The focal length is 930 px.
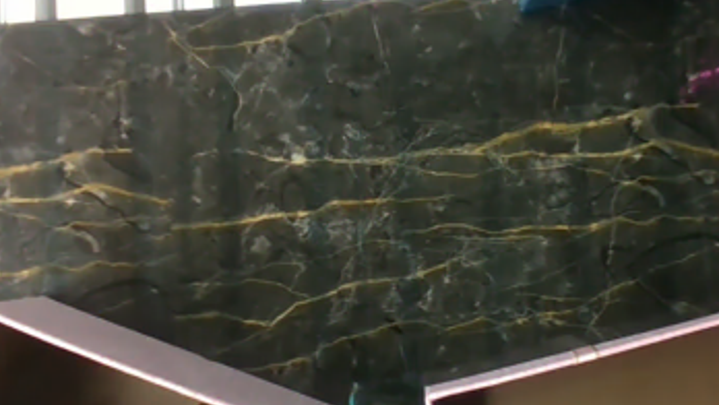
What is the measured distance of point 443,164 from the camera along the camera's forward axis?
428mm

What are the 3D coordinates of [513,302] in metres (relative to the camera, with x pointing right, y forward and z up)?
(0.071, 0.424, -0.046)

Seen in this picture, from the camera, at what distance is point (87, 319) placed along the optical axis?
41.2cm

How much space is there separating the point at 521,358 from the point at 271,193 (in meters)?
0.138

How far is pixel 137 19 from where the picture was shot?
17.15 inches

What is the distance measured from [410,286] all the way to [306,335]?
2.07 inches

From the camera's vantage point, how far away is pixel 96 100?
434 millimetres

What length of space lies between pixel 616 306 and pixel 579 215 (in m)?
0.045

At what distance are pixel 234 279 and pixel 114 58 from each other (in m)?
0.114

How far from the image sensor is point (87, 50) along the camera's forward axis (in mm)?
435

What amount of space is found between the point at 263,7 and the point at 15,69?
0.378 ft

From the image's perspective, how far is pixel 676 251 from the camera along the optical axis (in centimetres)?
42.3

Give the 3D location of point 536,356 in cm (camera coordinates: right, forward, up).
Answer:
(8.1, 42.3, -7.1)

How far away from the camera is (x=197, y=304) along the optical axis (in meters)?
0.429

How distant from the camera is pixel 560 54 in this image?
16.89 inches

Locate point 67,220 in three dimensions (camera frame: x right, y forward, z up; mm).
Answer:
(-132, 433, -8)

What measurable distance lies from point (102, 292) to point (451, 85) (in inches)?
7.29

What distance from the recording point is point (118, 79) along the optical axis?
43.4 centimetres
